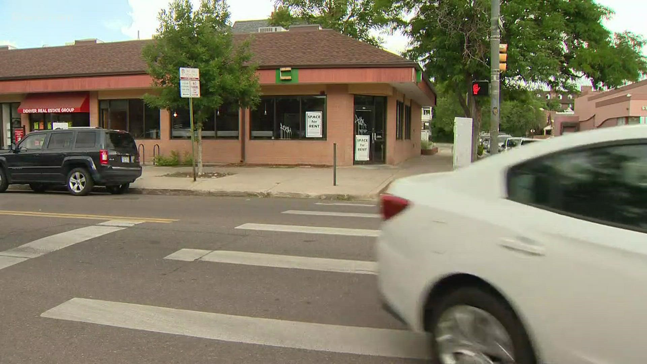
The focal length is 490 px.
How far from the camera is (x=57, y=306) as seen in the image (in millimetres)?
4695

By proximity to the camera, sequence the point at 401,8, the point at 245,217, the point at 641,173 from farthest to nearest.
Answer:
the point at 401,8, the point at 245,217, the point at 641,173

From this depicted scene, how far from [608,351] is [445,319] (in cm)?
94

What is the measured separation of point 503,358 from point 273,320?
2187mm

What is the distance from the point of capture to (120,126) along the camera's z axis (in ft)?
72.4

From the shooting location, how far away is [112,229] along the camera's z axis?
26.4ft

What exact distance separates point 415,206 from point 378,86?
15940 mm

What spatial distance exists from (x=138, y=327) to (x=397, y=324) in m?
2.22

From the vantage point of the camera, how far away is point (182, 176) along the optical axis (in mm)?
16453

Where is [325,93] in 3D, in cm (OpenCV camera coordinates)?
(6, -340, 1889)

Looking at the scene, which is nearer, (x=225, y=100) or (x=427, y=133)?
(x=225, y=100)

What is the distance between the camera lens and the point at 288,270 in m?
5.79

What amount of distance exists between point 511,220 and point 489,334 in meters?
0.66

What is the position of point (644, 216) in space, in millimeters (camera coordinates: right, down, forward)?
(1502, 162, 2297)

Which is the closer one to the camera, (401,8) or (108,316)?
(108,316)

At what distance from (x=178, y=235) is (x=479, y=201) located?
5717mm

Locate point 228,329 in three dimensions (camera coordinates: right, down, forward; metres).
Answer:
(-0.80, 1.24, 4.13)

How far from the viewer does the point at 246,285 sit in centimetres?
525

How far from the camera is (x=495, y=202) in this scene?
113 inches

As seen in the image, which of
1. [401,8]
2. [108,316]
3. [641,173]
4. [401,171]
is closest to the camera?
[641,173]

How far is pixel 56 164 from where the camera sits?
13.1 meters

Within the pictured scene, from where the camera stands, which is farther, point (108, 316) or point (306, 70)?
point (306, 70)

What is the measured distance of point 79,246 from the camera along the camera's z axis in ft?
22.8
